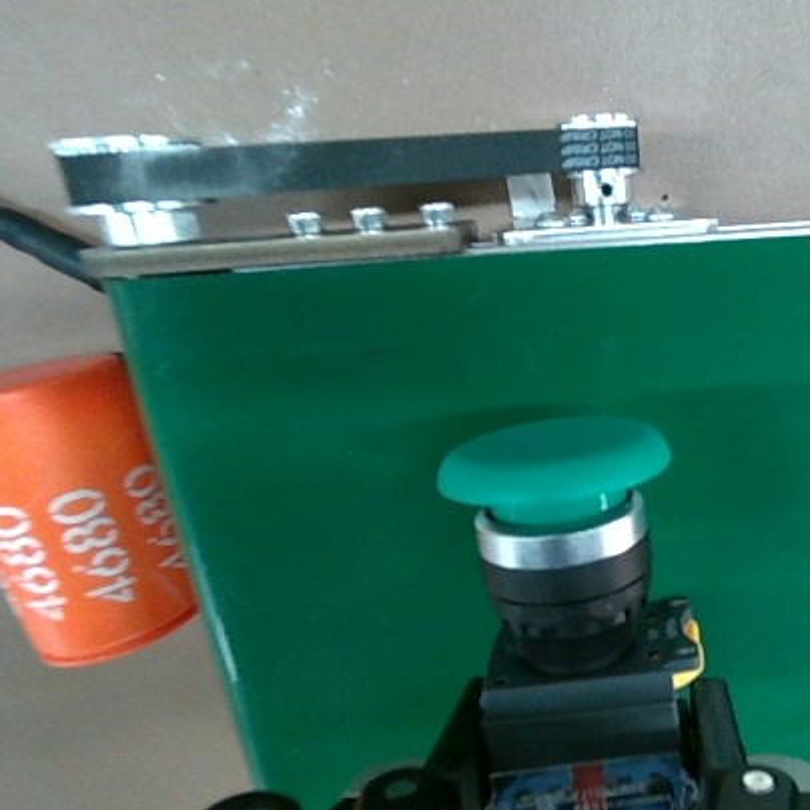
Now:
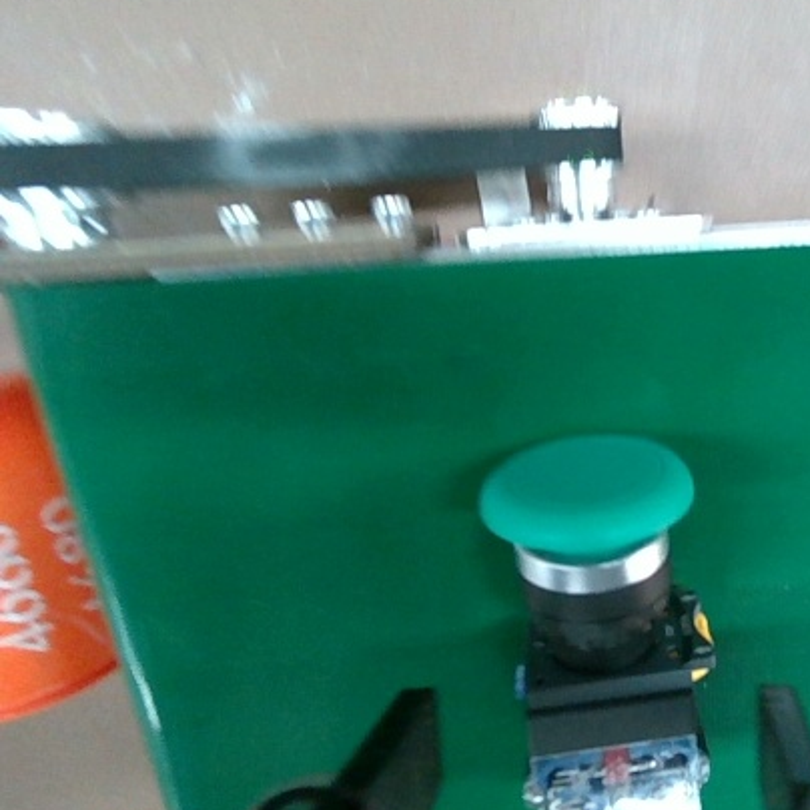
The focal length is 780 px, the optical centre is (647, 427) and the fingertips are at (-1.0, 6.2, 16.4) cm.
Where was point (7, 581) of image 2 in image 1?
[98, 539]
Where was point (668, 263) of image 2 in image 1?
[680, 256]
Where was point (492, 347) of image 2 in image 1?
[526, 330]
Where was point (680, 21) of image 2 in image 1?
[691, 31]
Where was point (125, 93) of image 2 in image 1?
[193, 104]
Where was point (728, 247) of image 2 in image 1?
[735, 238]
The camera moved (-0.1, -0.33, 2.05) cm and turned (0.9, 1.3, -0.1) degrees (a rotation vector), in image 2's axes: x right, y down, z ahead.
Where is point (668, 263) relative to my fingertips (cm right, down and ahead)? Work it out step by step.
Match in image 1: (680, 256)
Lens distortion: small
With the camera's turn undone = (680, 256) rotated by (-0.9, -1.3, 0.1) degrees = (662, 269)
Shift in x = 662 - 668 = -6 px, too small to triangulate
Depth by eye ≈ 14.9 cm
Right of the camera = (x - centre x) × depth / focal length = (668 - 647) × 14.9 / 780 = 0.4 cm
Down from the camera = (y - centre y) × depth / focal length = (263 - 427) × 14.9 / 780 = -3.1 cm
From the fingertips = (right, down, depth) - fingertips = (0.4, -3.1, 14.9) - (-1.0, 6.2, 16.4) = (1.4, -9.3, -1.5) cm
Would the fingertips close on that exact spot? no
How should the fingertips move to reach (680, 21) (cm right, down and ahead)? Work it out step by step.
Match in image 1: (691, 31)
Lens distortion: small
With the camera's turn undone = (691, 31) rotated by (-0.9, -1.3, 0.1) degrees = (674, 47)
Shift in y = 47 - 21 = 26 px
Pixels from centre = 47 - 427 = -380 px
Depth = (focal length × move down - pixels from centre × move ahead) / shift = (780 × (-0.33) - (-380) × 2.05) / 26 = (-257.4 - (-779)) / 26 = 521.6 / 26 = 20.1 cm
Right of the camera = (x - centre x) × depth / focal length = (680 - 647) × 20.1 / 780 = 0.9 cm
Down from the camera = (y - centre y) × depth / focal length = (21 - 427) × 20.1 / 780 = -10.5 cm
From the fingertips = (right, down, depth) - fingertips = (0.9, -10.5, 20.1) - (-1.0, 6.2, 16.4) = (1.9, -16.7, 3.7) cm
Would the fingertips close on that exact spot? no
